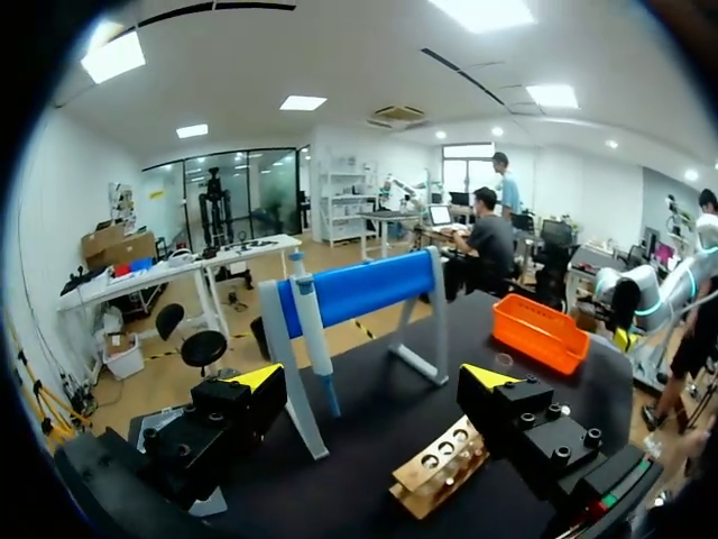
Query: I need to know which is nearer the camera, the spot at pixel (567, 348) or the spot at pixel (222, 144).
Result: the spot at pixel (567, 348)
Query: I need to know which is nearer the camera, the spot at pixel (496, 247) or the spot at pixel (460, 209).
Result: the spot at pixel (496, 247)
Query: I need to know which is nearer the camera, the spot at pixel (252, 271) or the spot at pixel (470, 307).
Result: the spot at pixel (470, 307)
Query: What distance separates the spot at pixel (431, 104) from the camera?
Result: around 2.97 m
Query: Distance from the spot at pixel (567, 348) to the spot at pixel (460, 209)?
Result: around 5.19 m
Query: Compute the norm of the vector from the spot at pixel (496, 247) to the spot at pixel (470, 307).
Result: around 1.16 m
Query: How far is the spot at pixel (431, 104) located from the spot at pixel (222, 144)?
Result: around 4.44 m
